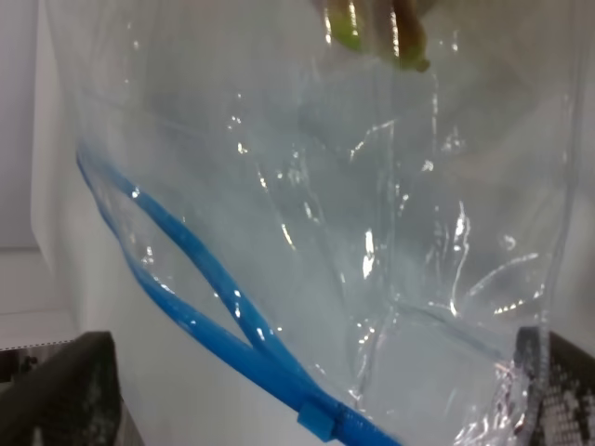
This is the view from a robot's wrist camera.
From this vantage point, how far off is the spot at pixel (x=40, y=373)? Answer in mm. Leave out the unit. 99
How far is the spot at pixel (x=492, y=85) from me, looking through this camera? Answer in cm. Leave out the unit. 15.2
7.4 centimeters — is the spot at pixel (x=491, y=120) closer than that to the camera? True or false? False
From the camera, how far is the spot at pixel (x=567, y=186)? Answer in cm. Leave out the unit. 13.5
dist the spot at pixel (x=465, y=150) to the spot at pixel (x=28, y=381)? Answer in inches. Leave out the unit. 4.8
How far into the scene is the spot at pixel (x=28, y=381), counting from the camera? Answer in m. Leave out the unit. 0.096
